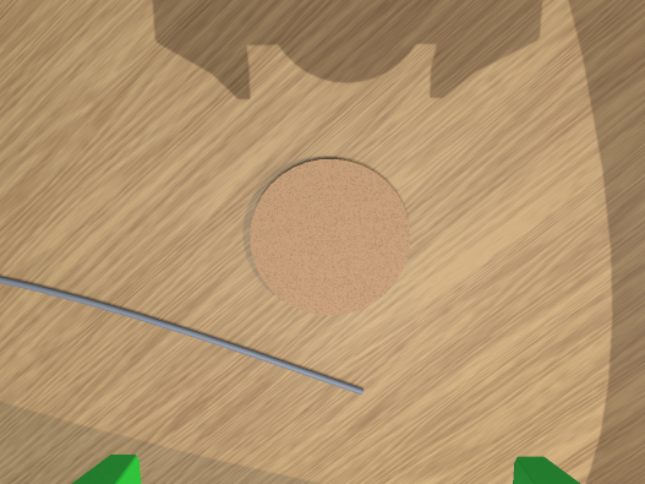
Distance of pixel (455,357) from the lens? 32.4 centimeters from the camera.
What's the depth to the coaster seen at (329,237)? 30.1 centimeters.
how far away is the coaster seen at (329,237) from pixel (167,123) That's roughly 12.3 centimeters.
Estimate the real-world distance between pixel (455,357) and pixel (541,332). I'd say 5.8 centimeters.
I'd like the distance from the camera to pixel (398,244). Looks like 30.2 centimeters.
